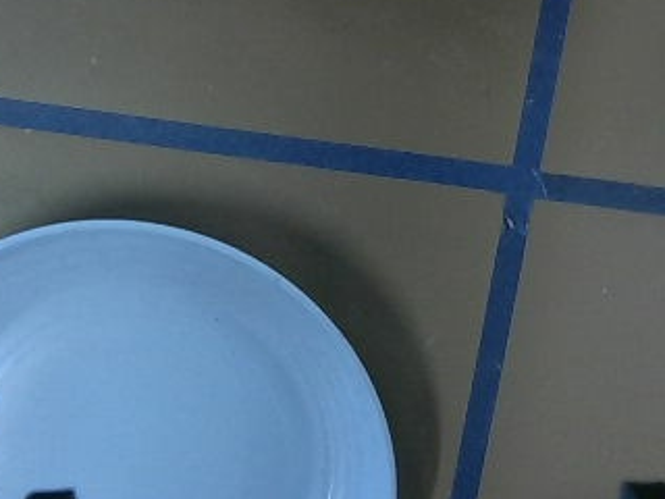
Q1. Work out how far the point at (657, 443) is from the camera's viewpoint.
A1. Roughly 37.2 cm

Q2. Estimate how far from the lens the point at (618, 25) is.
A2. Roughly 33.0 cm

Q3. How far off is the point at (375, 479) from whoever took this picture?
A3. Roughly 35.7 cm

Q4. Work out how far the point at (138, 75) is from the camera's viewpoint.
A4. Roughly 33.3 cm

